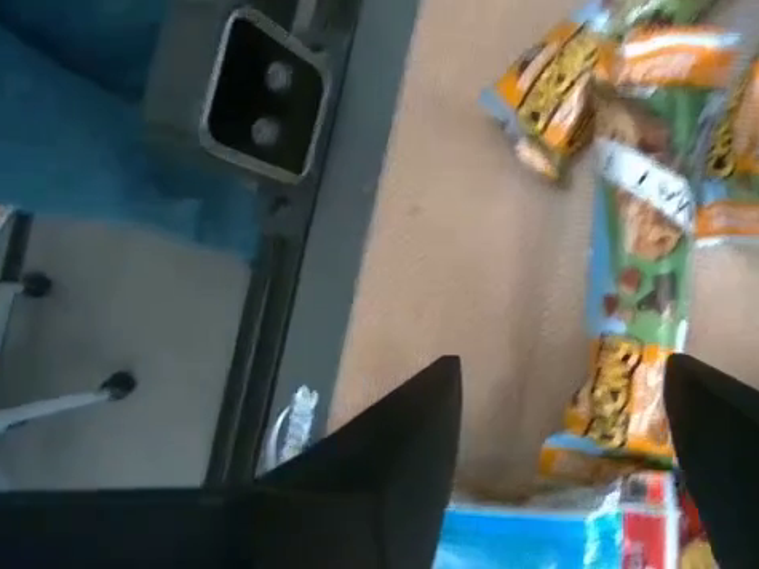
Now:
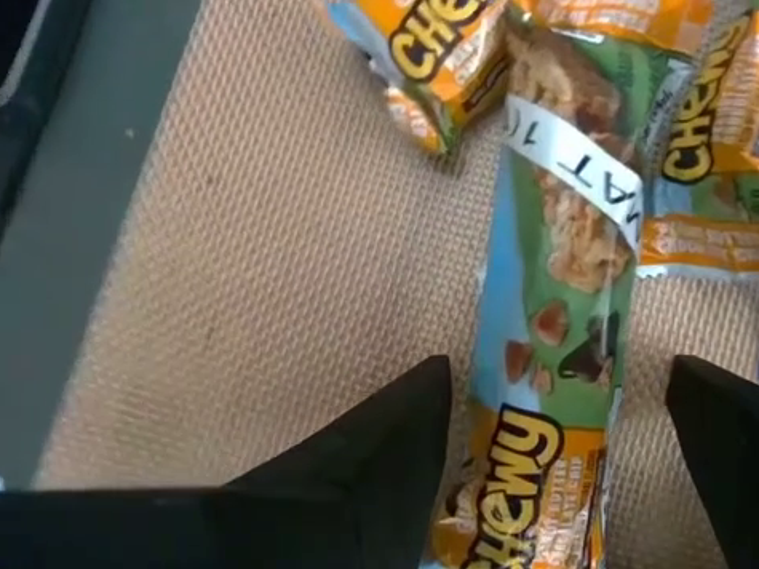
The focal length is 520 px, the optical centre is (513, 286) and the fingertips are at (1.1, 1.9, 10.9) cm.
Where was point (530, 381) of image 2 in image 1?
[618, 316]
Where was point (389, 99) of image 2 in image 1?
[519, 150]
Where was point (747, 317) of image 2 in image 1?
out of view
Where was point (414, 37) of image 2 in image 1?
[531, 107]
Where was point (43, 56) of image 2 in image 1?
[319, 149]
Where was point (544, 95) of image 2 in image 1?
[616, 134]
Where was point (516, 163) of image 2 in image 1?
[602, 182]
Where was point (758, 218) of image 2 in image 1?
out of view
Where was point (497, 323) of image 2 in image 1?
[597, 283]
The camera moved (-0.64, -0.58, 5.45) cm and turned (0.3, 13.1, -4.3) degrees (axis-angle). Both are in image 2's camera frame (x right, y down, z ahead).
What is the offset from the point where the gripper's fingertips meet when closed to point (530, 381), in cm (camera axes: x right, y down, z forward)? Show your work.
Match in image 1: (618, 316)
Lens distortion: small
Without the rotation = (618, 316) rotated by (-0.3, -13.1, 4.3) degrees = (495, 321)
Disparity in y = 321 − 381 = -60 px
Pixels from centre = 321 − 286 = 35 px
Depth = (focal length × move down − pixels from centre × move ahead) / disparity = (520 × (-0.58) − 35 × 5.45) / (-60) = (-301.6 − 190.75) / (-60) = -492.35 / (-60) = 8.2 cm
Right of the camera = (x − centre x) × depth / focal length = (530 − 513) × 8.2 / 520 = 0.3 cm
Down from the camera = (y − centre y) × depth / focal length = (381 − 286) × 8.2 / 520 = 1.5 cm
From the fingertips = (right, down, depth) − fingertips = (0.3, 1.5, 8.2) − (1.1, 1.9, 10.9) = (-0.8, -0.4, -2.7) cm
If I closed now, would that point be between the fingertips? maybe
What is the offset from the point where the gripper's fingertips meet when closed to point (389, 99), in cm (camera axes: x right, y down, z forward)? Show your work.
Match in image 1: (519, 150)
Lens distortion: small
Without the rotation = (519, 150) rotated by (-0.3, -13.1, 4.3) degrees = (409, 146)
Disparity in y = 146 − 99 = 47 px
Pixels from centre = 146 − 286 = -140 px
Depth = (focal length × move down − pixels from centre × move ahead) / disparity = (520 × (-0.58) − (-140) × 5.45) / 47 = (-301.6 − (-763)) / 47 = 461.4 / 47 = 9.8 cm
Right of the camera = (x − centre x) × depth / focal length = (389 − 513) × 9.8 / 520 = -2.3 cm
Down from the camera = (y − centre y) × depth / focal length = (99 − 286) × 9.8 / 520 = -3.5 cm
From the fingertips = (right, down, depth) − fingertips = (-2.3, -3.5, 9.8) − (1.1, 1.9, 10.9) = (-3.4, -5.4, -1.1) cm
If I closed now, would that point be between the fingertips? no
